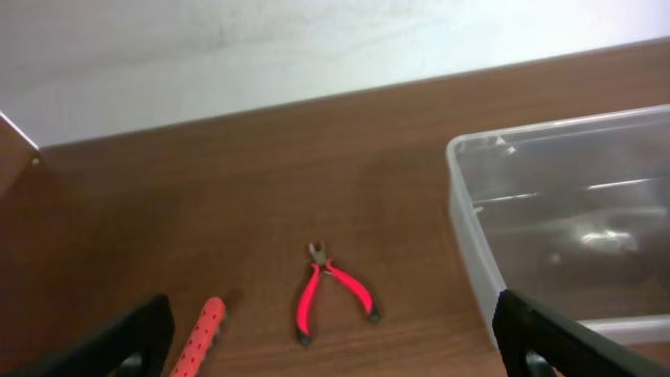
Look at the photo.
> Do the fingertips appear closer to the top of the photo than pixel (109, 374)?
yes
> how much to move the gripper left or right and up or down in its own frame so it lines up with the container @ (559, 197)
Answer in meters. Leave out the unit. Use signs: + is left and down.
[-0.250, +0.102]
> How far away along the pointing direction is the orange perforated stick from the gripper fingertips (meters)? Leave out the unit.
0.177
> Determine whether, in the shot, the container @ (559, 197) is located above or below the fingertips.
above
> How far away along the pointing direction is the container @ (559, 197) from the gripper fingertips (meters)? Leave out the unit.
0.265
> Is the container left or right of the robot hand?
right
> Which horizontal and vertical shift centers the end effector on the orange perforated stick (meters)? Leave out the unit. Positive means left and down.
[+0.122, +0.187]
